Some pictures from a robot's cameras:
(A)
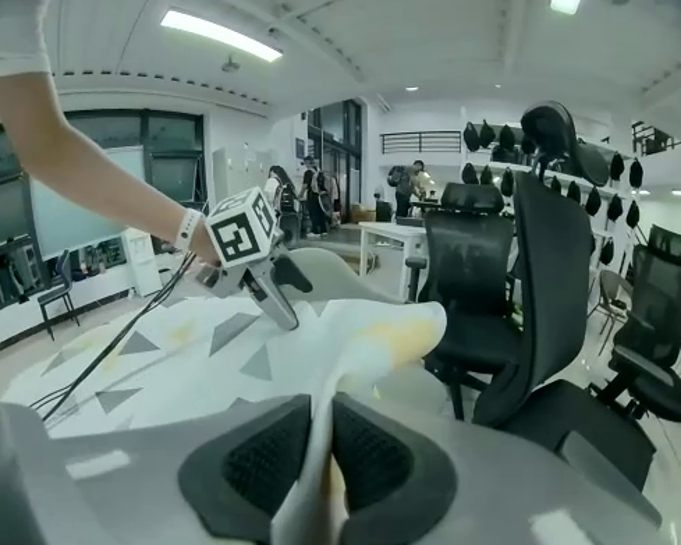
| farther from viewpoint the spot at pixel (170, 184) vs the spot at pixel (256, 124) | spot at pixel (256, 124) |
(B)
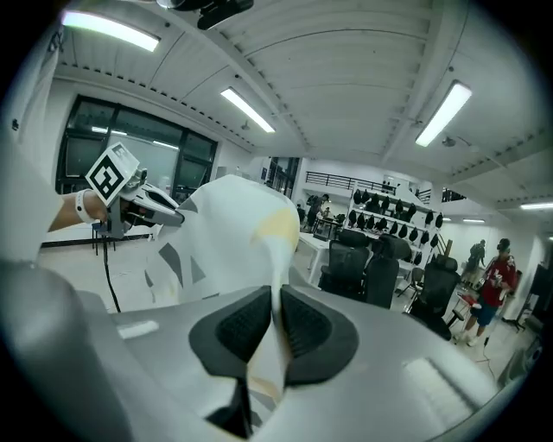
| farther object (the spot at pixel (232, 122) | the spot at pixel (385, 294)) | spot at pixel (232, 122) |
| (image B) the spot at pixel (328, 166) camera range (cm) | 724 |
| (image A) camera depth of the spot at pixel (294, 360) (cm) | 21 |
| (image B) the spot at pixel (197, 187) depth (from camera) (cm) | 330 |
